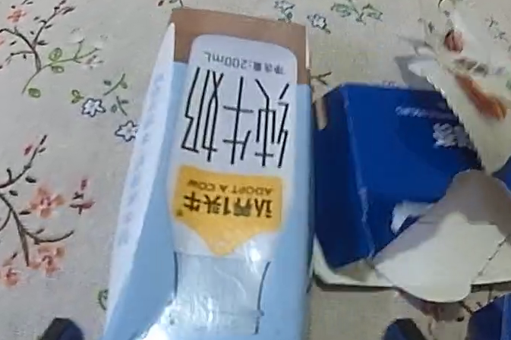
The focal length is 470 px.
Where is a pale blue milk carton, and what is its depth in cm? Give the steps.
Location: (214, 233)
Opposite edges: (123, 193), (311, 221)
Apparent size = √((311 − 123)² + (221 − 193)²) = 190 px
Real size ≈ 4.8 cm
Distance = focal length × real size / apparent size = 470 × 4.8 / 190 = 11.9 cm
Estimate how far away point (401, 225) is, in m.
0.14
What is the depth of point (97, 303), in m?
0.14
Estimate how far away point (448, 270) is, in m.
0.15
